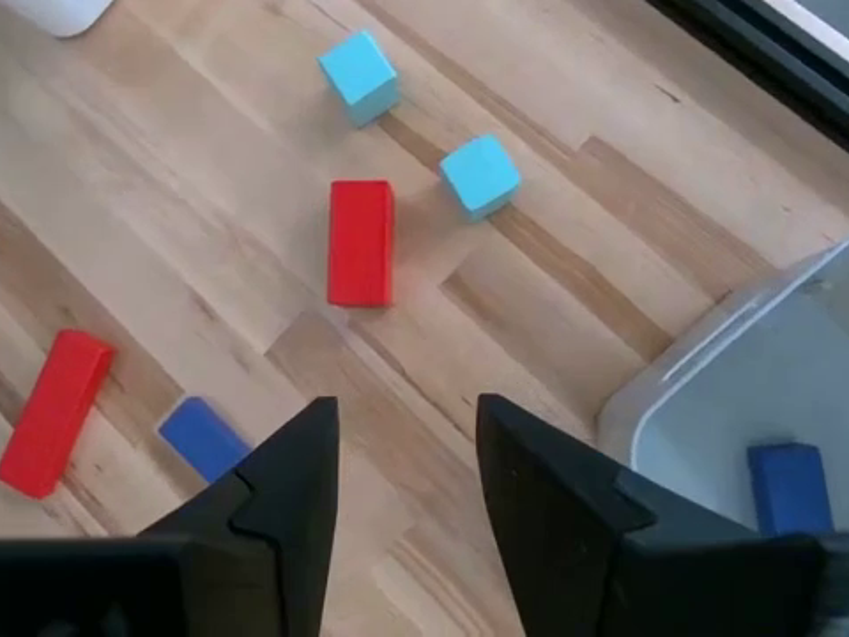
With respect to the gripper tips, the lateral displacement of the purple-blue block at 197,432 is 97 millimetres to the left.
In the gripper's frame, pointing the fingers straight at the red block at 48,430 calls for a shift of 181 millimetres to the left and 109 millimetres down.
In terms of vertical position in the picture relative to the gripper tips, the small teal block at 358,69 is further up.
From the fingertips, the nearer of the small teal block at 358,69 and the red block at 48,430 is the small teal block.
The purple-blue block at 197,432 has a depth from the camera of 302 millimetres.
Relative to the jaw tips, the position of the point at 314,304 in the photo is higher.
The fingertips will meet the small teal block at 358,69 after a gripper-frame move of 12 millimetres to the left, 73 millimetres up and 217 millimetres forward.
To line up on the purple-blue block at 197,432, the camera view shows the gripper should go down.
